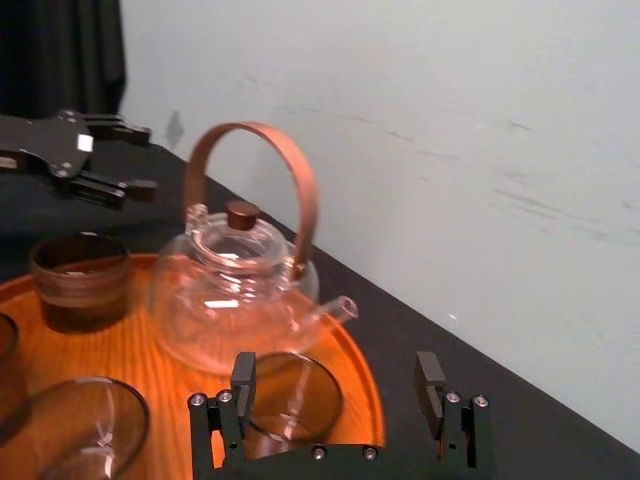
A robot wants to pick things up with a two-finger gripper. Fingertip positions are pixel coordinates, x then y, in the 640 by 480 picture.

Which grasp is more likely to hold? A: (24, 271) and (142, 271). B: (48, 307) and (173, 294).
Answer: A

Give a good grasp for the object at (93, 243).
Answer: [[17, 287], [143, 276]]

